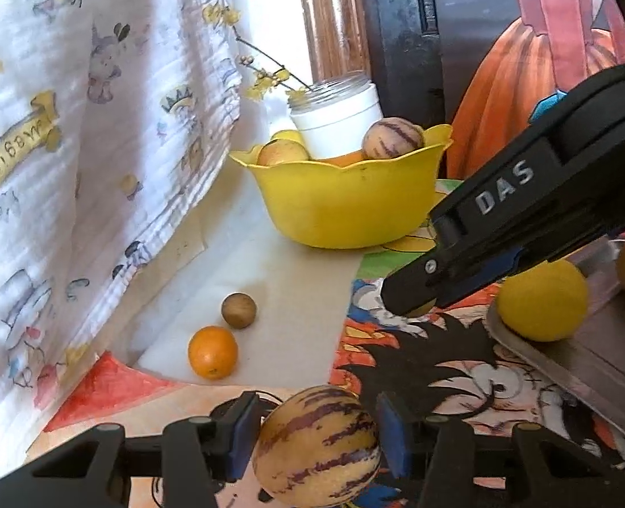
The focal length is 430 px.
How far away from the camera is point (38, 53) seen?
0.492ft

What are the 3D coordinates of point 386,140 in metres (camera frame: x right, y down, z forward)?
(0.059, -0.093, 0.328)

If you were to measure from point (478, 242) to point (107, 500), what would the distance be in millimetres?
111

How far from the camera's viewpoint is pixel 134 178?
0.269 meters

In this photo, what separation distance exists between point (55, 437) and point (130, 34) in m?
0.277

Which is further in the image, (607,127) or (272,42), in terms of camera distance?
(272,42)

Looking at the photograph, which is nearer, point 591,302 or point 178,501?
point 178,501

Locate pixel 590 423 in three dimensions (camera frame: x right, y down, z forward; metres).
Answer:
(0.152, 0.088, 0.179)

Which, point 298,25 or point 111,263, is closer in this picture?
point 111,263

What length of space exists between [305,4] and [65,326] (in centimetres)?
46.7

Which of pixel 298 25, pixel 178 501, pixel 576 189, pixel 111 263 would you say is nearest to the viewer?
pixel 178 501

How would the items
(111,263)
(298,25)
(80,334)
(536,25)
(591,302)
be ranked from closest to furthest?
(80,334), (111,263), (591,302), (298,25), (536,25)

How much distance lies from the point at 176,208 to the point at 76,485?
0.861 feet

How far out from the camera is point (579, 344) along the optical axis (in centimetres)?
23.6

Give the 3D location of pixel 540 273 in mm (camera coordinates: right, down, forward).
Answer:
(142, 9, 235)

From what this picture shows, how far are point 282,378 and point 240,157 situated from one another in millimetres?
231

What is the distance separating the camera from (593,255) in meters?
0.308

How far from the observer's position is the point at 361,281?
0.342 metres

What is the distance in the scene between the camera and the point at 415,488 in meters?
0.169

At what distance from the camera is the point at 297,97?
37.1 cm

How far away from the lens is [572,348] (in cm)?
23.4

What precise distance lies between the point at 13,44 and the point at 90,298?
15.0 cm

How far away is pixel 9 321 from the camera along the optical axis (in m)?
0.149
